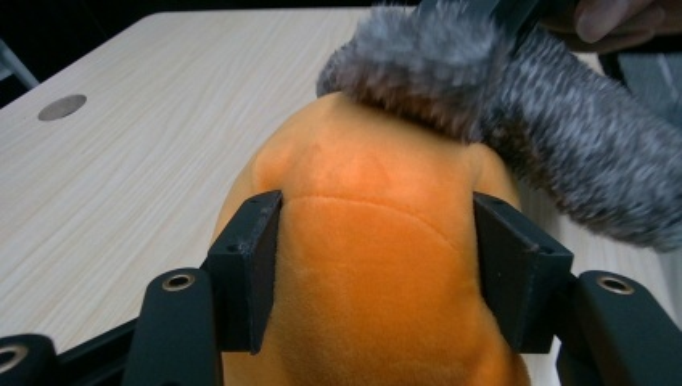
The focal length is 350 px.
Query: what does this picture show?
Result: a black gripper has its jaws around a soft orange plush thing, with a fuzzy grey item held against the top of it over a pale wood-look table.
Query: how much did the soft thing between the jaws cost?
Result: can't tell its price from a photo.
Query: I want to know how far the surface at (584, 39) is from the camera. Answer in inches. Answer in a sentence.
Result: The distance from the camera to the surface at (584, 39) is 4.9 inches.
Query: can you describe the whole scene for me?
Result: an orange, velvety plush object sits between two black gripper jaws in the middle of the view. a grey furry item rests against its top and stretches off to the right, with part of a hand visible in the top right corner. behind them is a light wood-grain tabletop with a small round disc in it, and the background past the table is dark.
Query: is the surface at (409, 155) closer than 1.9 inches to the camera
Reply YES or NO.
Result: NO
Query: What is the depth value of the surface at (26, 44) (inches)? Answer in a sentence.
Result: The distance between the camera and the surface at (26, 44) comes out to 59.6 inches.
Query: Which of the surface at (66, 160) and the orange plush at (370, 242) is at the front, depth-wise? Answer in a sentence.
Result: Of the surface at (66, 160) and the orange plush at (370, 242), nearest the camera position is the orange plush at (370, 242).
